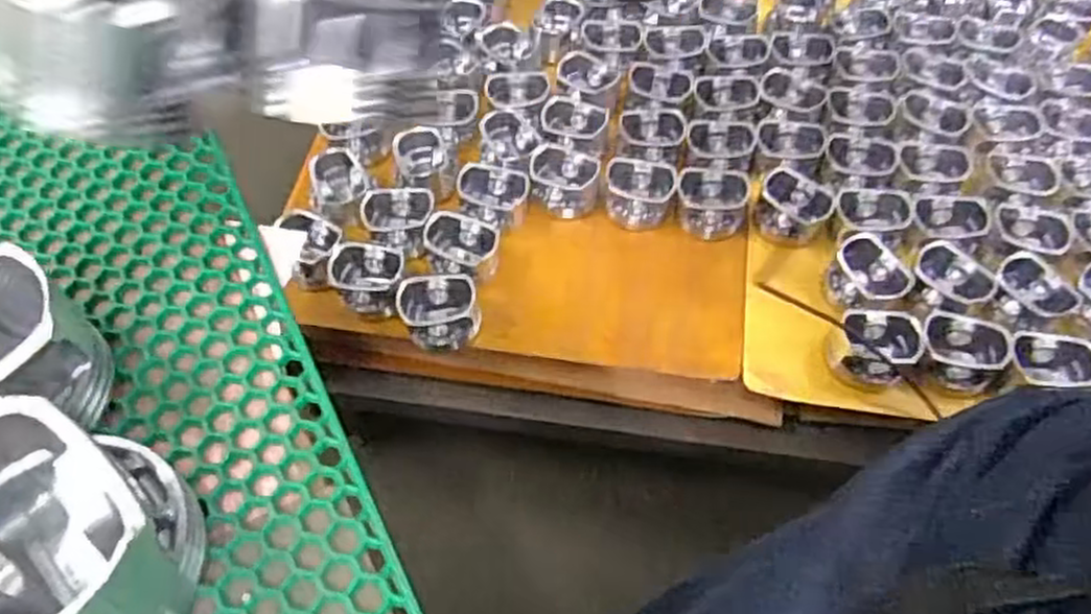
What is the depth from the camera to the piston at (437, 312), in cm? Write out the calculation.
Edge pixels: (396, 312), (480, 312)
Actual span parallel to the image plane ≈ 8.4 cm
Span in pixels = 480 − 396 = 84 px
Focal length ≈ 780 px
Depth = focal length × actual span ÷ span in pixels = 780 × 8.4 ÷ 84 = 78.0 cm
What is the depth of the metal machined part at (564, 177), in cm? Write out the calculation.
Edge pixels: (564, 147), (564, 219)
Actual span parallel to the image plane ≈ 8.1 cm
Span in pixels = 219 − 147 = 72 px
Depth = focal length × actual span ÷ span in pixels = 780 × 8.1 ÷ 72 = 87.8 cm
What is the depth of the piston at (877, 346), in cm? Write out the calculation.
Edge pixels: (845, 352), (924, 352)
Actual span parallel to the image plane ≈ 7.6 cm
Span in pixels = 924 − 845 = 79 px
Depth = focal length × actual span ÷ span in pixels = 780 × 7.6 ÷ 79 = 75.0 cm
